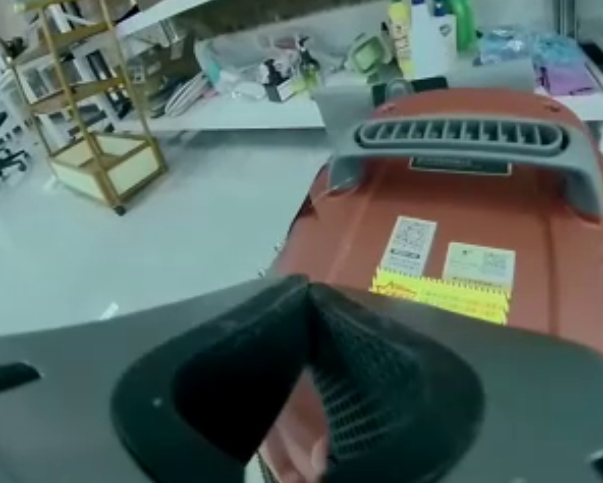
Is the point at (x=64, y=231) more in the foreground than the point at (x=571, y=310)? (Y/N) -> N
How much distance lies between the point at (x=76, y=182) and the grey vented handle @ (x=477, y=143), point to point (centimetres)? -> 155.0
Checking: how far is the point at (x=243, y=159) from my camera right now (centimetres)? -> 113.0
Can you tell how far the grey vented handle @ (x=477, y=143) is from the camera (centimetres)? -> 11.9
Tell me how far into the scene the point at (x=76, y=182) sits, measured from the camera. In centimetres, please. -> 121.2
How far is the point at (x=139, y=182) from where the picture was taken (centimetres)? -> 118.3
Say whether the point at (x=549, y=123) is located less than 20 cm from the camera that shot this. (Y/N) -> Y
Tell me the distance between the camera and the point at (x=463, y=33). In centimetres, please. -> 74.1
